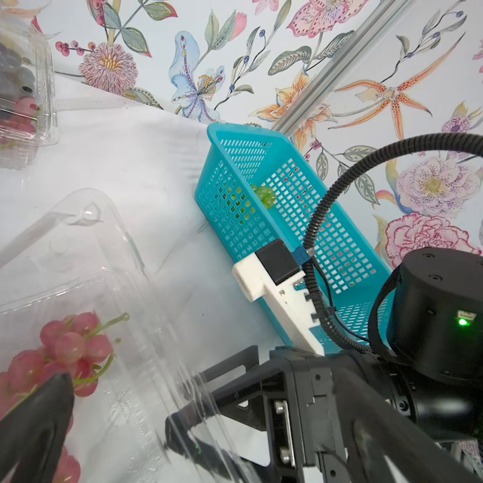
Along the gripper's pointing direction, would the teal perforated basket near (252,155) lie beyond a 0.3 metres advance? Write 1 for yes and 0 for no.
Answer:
1
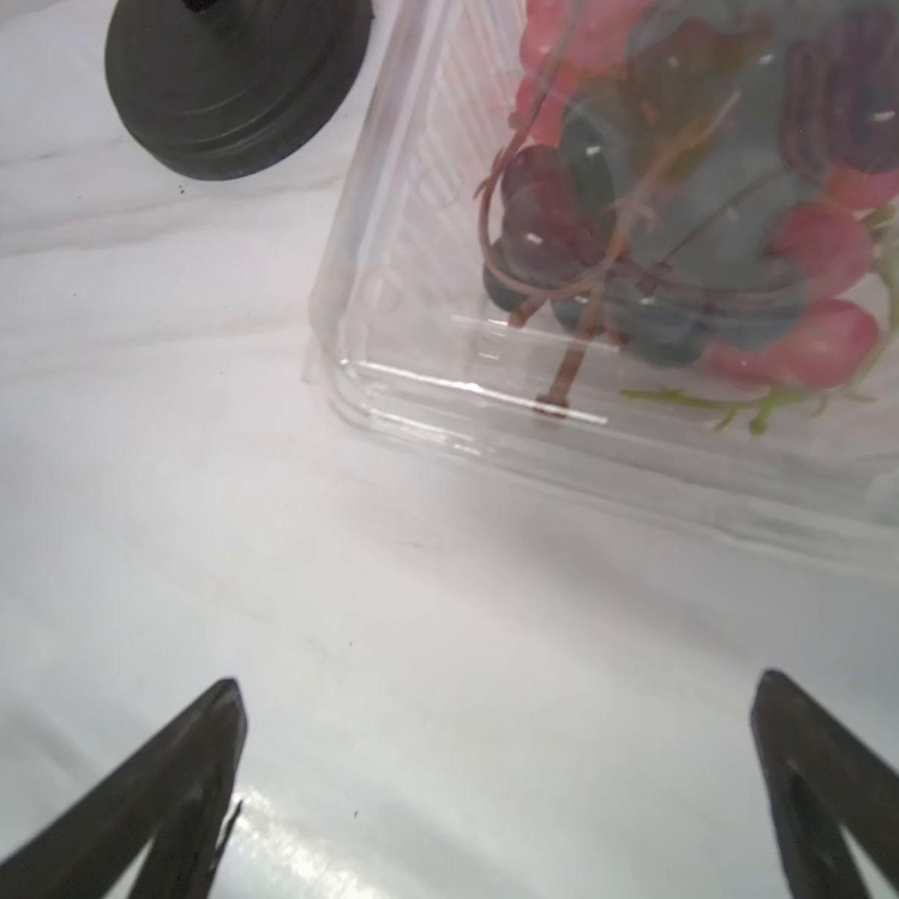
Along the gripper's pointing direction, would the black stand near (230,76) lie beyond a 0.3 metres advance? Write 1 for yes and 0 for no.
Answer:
0
